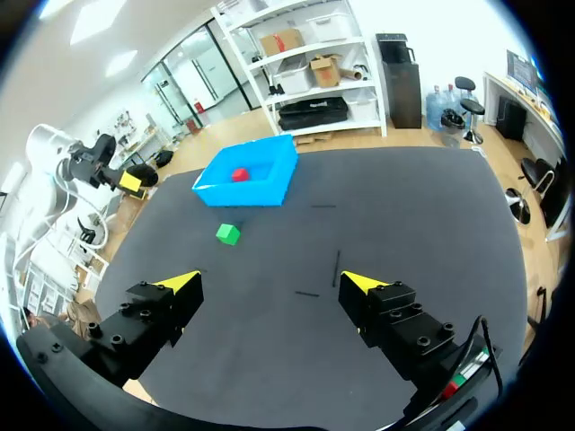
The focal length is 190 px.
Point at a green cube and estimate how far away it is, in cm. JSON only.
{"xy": [228, 233], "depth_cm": 35.4}
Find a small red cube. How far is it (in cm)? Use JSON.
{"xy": [240, 174], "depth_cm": 46.4}
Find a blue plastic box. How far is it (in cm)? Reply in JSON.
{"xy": [268, 157], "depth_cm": 49.1}
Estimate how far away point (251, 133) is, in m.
2.55
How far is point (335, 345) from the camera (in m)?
0.19
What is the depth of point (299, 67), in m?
1.27
